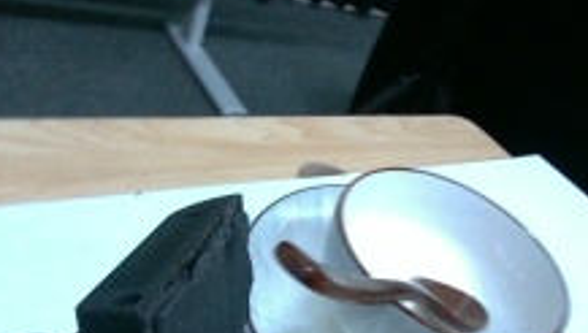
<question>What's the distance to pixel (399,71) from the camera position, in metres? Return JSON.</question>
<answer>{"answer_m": 1.55}</answer>
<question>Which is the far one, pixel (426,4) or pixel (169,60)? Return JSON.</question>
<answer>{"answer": "pixel (169,60)"}</answer>
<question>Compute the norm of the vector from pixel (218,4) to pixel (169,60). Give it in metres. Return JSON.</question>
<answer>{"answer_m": 0.51}</answer>
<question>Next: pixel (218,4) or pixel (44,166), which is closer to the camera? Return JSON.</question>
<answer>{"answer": "pixel (44,166)"}</answer>
